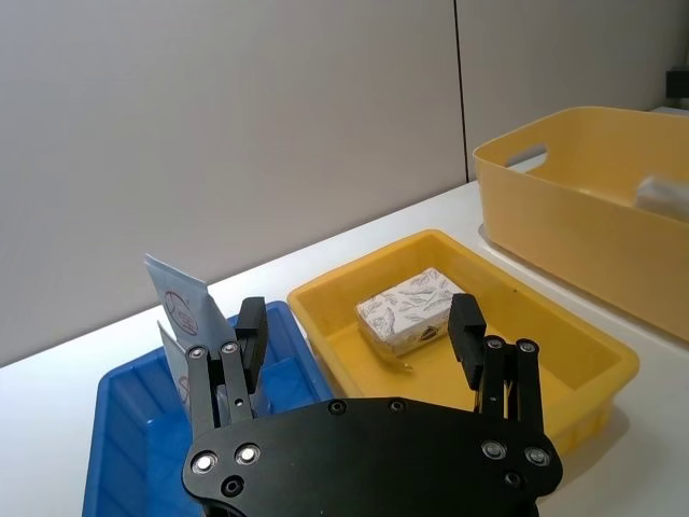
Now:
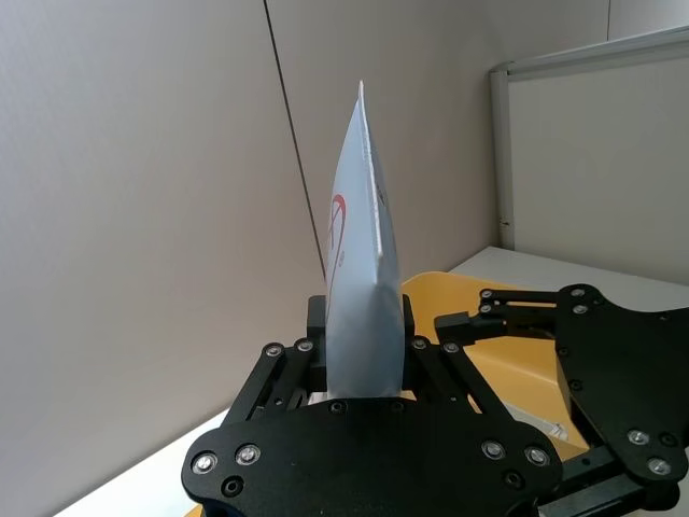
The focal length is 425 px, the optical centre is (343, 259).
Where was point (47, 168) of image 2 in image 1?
out of view
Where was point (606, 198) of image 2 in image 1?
out of view
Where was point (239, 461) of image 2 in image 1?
on the gripper
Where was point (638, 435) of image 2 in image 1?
out of view
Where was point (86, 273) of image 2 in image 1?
[249, 70]
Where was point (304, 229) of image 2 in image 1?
[447, 54]
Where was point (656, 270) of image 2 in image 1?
out of view
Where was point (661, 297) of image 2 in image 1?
out of view
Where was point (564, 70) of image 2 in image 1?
out of view
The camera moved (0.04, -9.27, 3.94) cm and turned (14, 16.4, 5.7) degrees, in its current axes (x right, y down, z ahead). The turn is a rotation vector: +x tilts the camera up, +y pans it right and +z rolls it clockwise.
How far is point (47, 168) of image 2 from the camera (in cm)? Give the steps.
Same point in image 1: out of view, so can't triangulate
Depth by eye ≈ 37.9 cm
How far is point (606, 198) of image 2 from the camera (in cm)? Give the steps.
Same point in image 1: out of view, so can't triangulate
Depth by eye ≈ 73.5 cm
